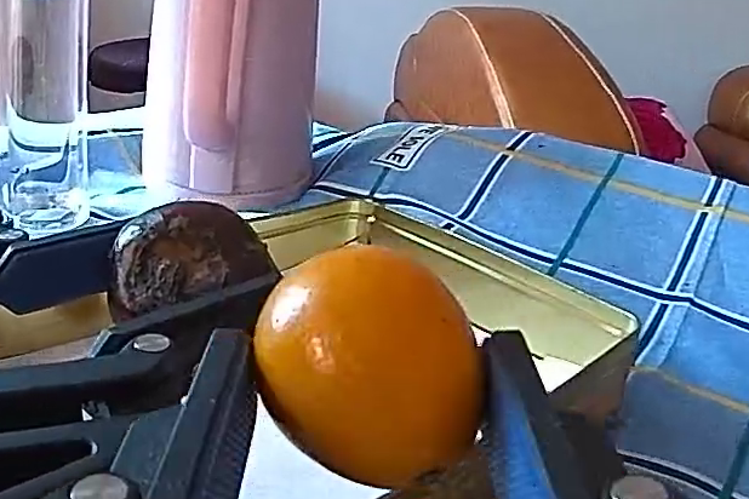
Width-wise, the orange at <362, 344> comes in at 3.3 cm.
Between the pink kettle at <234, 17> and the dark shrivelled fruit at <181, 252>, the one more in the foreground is the dark shrivelled fruit.
